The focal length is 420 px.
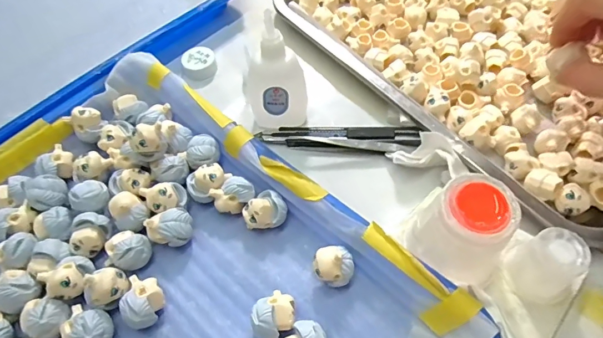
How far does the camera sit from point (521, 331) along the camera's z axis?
237 millimetres

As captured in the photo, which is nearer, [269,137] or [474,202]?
[474,202]

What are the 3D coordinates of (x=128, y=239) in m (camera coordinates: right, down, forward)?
(-0.107, 0.044, 0.257)

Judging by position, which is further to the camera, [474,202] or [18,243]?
[18,243]

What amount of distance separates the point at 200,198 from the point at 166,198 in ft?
0.075

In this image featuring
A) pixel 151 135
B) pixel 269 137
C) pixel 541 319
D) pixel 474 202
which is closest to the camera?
pixel 474 202

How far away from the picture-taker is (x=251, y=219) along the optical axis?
0.268 meters

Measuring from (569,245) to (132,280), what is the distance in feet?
0.822

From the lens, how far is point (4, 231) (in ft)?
0.894

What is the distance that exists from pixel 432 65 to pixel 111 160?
0.843 ft

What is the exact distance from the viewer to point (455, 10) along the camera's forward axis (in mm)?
367

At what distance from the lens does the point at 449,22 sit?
362mm

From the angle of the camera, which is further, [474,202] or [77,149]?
[77,149]

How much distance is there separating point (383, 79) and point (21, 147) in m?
0.276

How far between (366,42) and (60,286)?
287mm

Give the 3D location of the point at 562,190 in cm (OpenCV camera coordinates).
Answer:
(17.1, 1.4, 27.4)

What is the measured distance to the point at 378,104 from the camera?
33.9cm

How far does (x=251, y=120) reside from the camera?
33.5 centimetres

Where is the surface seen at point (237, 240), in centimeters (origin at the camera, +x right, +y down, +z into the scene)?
(-4.2, 4.8, 27.8)

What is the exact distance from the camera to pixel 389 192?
0.986 feet

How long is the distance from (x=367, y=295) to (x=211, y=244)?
107 mm

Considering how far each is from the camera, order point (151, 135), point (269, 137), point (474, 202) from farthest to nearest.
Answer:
1. point (269, 137)
2. point (151, 135)
3. point (474, 202)

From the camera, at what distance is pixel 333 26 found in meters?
0.368
